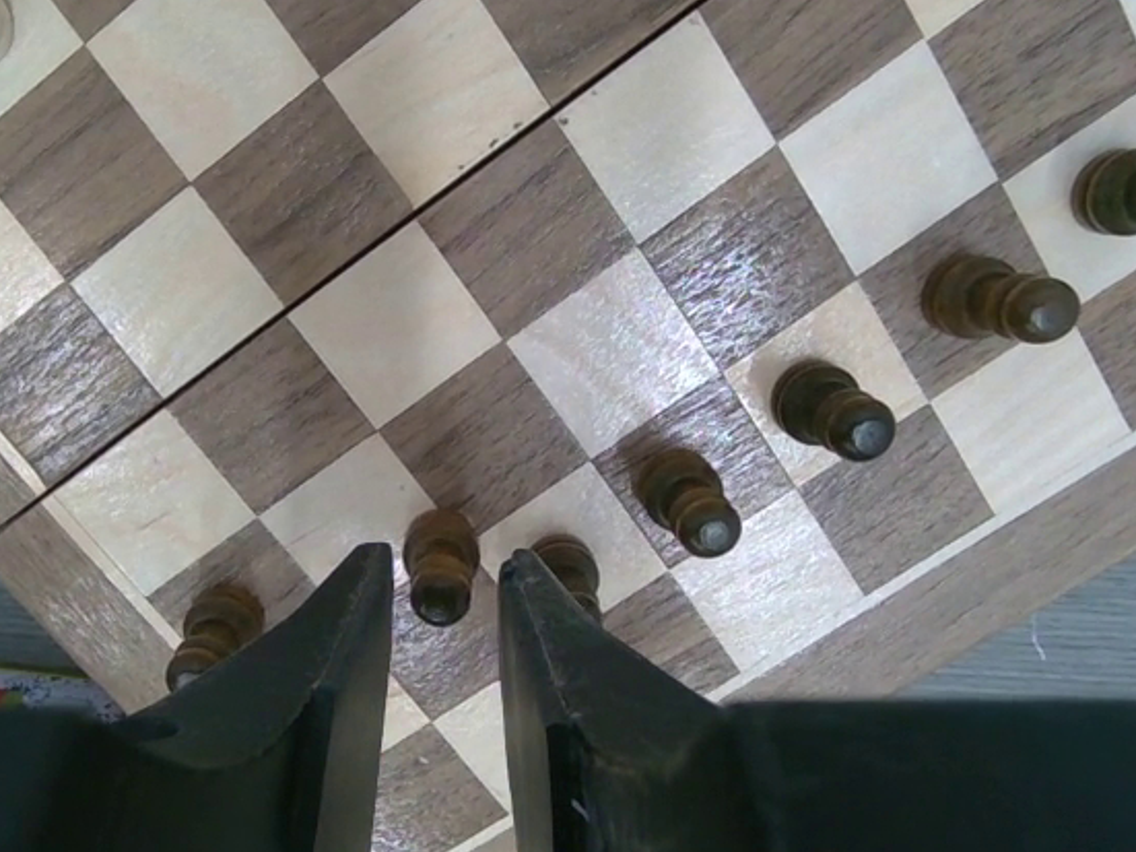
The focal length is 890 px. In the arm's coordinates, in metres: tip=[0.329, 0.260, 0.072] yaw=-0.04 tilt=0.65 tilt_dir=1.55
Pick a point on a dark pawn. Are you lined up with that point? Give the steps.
Dark pawn: pixel (440, 572)
Where the gripper would land if lowered straight down: (442, 528)
Gap right in the image ≈ 0.000 m
Gap up in the image ≈ -0.005 m
Image right, in the arm's axes = (cos(yaw), sin(yaw)) = (cos(-0.04), sin(-0.04)) = (0.999, -0.040)
Image up, in the arm's axes = (-sin(yaw), cos(yaw)) = (0.040, 0.999)
Move = gap right × image right + gap up × image up = 0.000 × (0.999, -0.040) + (-0.005) × (0.040, 0.999) = (0.000, -0.005) m
Goal = tip + move = (0.329, 0.260) + (0.000, -0.005) = (0.329, 0.255) m
Length of the move = √(0.000² + (-0.005)²) = 0.005 m
Lined up (within 0.02 m)? 0.005 < 0.02, so yes
